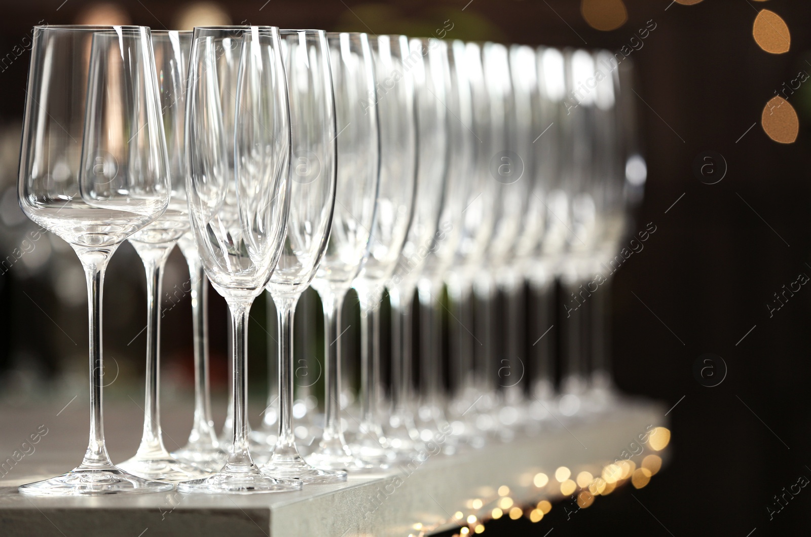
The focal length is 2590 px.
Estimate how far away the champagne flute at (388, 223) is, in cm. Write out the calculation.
Endpoints: (391, 35), (377, 463)
Actual size ≈ 25.1 cm
Apparent size = √((391 − 377)² + (463 − 35)²) = 428 px
Depth = focal length × actual size ÷ apparent size = 2590 × 25.1 ÷ 428 = 151.9 cm
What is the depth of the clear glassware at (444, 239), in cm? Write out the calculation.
Endpoints: (455, 50), (434, 439)
Actual size ≈ 24.6 cm
Apparent size = √((455 − 434)² + (439 − 50)²) = 390 px
Depth = focal length × actual size ÷ apparent size = 2590 × 24.6 ÷ 390 = 163.4 cm
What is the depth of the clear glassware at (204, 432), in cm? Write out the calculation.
Endpoints: (204, 85), (204, 469)
Actual size ≈ 21.9 cm
Apparent size = 469 − 85 = 384 px
Depth = focal length × actual size ÷ apparent size = 2590 × 21.9 ÷ 384 = 147.7 cm
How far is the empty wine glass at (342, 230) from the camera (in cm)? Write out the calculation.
Endpoints: (348, 32), (340, 468)
Actual size ≈ 24.4 cm
Apparent size = √((348 − 340)² + (468 − 32)²) = 436 px
Depth = focal length × actual size ÷ apparent size = 2590 × 24.4 ÷ 436 = 144.9 cm
